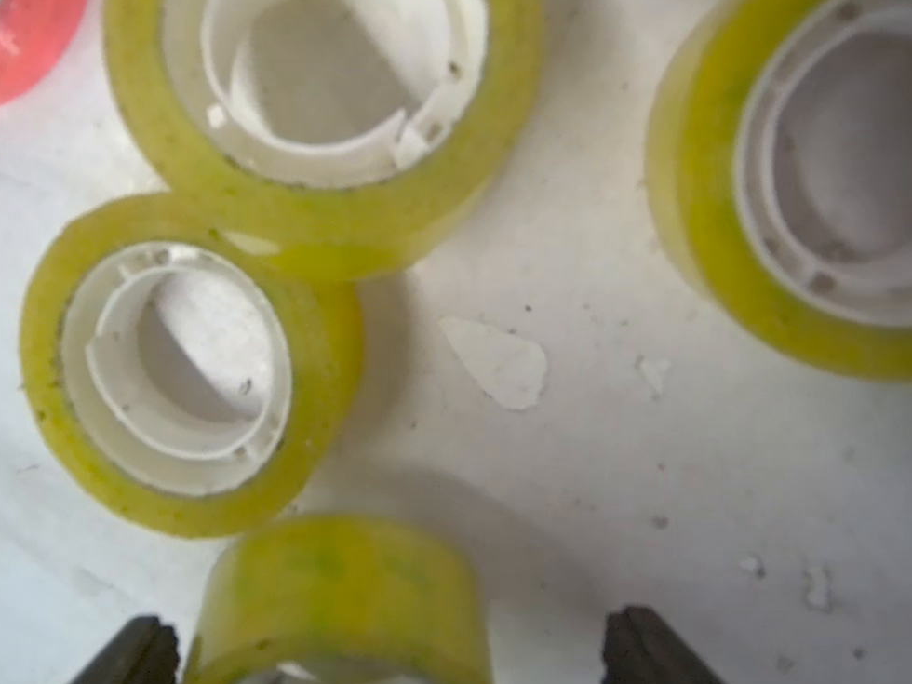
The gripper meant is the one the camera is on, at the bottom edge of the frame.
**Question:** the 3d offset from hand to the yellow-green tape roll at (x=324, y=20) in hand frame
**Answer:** left by 10mm / up by 79mm / forward by 38mm

